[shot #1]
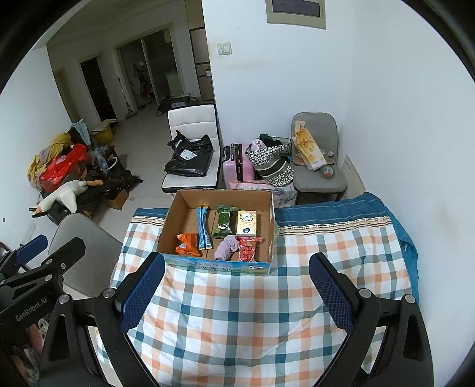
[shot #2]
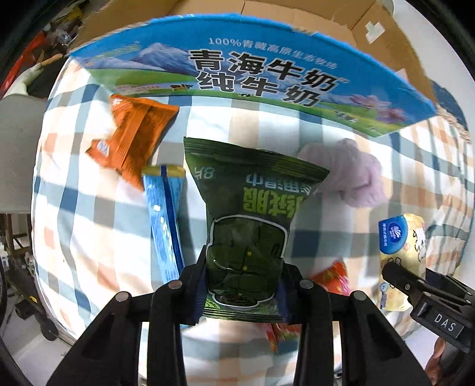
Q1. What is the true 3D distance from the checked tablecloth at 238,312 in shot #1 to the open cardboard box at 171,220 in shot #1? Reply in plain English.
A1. Close to 13.8 in.

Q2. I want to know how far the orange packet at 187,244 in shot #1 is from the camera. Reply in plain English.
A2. Somewhere near 21.6 in.

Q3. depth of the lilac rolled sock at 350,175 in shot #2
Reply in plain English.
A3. Around 6.5 in.

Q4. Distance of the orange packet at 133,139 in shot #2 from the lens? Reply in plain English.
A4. It's 5.7 in away.

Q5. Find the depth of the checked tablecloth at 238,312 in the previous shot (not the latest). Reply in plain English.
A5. About 17.4 in from the camera.

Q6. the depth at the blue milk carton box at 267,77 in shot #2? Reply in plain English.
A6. Its depth is about 4.5 in.

